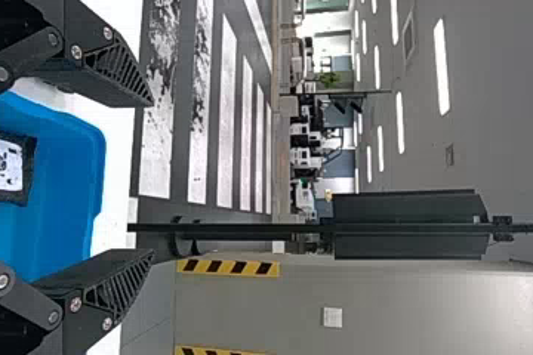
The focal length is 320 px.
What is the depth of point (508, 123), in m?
2.75
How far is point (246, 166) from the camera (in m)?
4.59
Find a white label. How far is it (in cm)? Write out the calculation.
Position in the image: (9, 151)
Edge pixels: (9, 142), (9, 190)
Size in the image = 190 - 142 = 48 px
True size: about 5.4 cm
Depth = focal length * true size / size in the image = 320 * 5.4 / 48 = 36.0 cm
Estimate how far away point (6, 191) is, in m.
0.35
